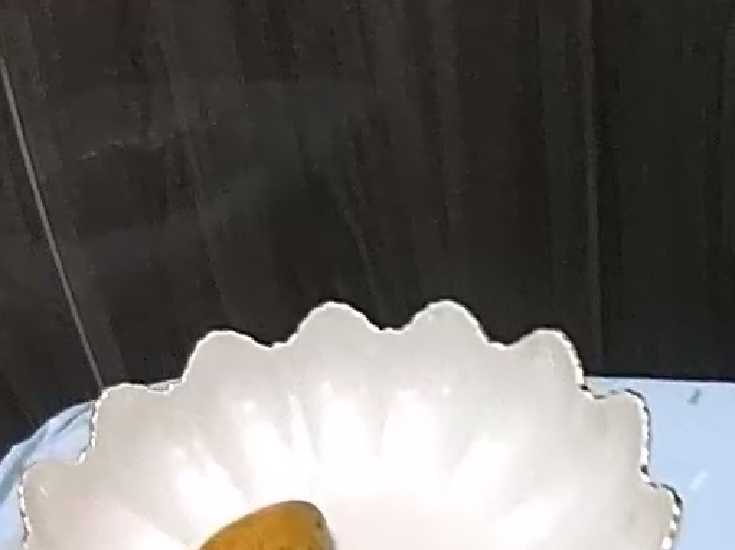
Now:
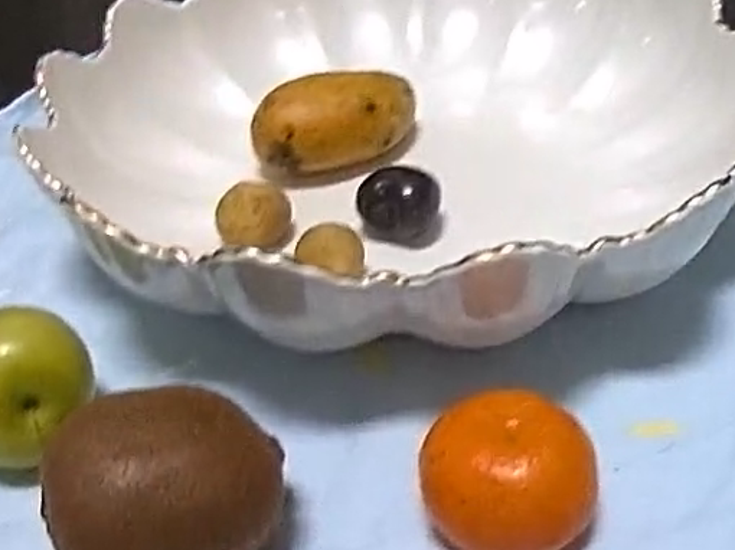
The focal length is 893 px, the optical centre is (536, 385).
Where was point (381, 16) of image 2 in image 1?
[267, 426]
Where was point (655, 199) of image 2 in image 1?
out of view
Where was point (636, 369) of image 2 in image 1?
out of view
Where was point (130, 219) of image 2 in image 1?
out of view
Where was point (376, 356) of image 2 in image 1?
out of view
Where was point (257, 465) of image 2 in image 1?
out of view
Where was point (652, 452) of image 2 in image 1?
out of view
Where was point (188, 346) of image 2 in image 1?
out of view
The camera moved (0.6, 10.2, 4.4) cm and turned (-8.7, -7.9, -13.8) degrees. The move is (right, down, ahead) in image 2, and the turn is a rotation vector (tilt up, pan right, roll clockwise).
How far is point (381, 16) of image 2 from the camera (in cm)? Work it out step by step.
Match in image 1: (267, 426)
Lens distortion: too large to triangulate
Depth ≈ 39.9 cm
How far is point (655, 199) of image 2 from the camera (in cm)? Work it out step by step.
Match in image 1: out of view, so can't triangulate
Depth ≈ 32.4 cm
